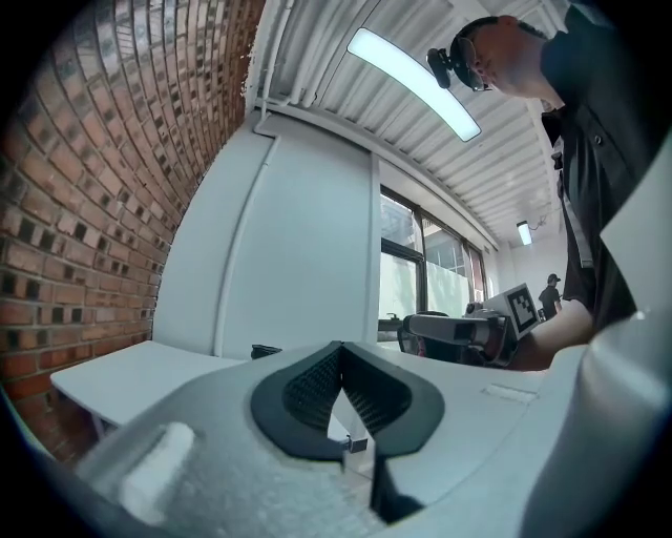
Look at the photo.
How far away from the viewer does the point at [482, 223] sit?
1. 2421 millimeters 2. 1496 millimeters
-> 1
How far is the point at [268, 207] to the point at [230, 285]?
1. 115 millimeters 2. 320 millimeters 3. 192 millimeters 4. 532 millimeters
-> 4
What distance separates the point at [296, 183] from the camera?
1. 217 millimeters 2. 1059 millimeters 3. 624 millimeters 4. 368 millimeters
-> 2
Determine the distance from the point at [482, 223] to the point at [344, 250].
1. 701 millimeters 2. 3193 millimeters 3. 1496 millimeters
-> 2
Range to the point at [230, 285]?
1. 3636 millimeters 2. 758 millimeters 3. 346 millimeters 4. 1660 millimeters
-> 2
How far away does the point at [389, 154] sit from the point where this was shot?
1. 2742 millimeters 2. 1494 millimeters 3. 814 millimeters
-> 2
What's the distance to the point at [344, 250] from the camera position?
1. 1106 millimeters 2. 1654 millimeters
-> 1
